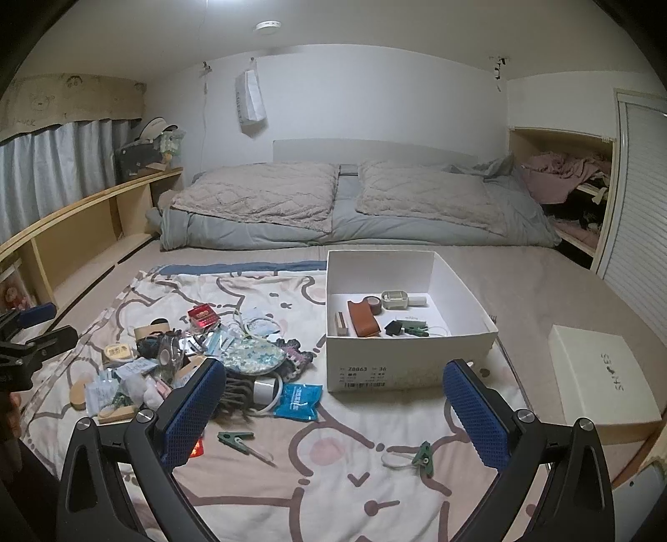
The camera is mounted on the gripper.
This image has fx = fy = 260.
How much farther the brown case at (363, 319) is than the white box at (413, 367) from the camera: 148 mm.
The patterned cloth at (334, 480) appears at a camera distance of 253 mm.
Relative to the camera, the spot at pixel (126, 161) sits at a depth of 920 mm.
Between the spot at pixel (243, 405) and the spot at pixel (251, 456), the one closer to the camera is the spot at pixel (251, 456).
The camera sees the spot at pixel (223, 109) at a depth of 1042 mm.
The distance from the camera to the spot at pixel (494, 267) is 766 mm.
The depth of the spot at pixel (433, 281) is 601 mm.
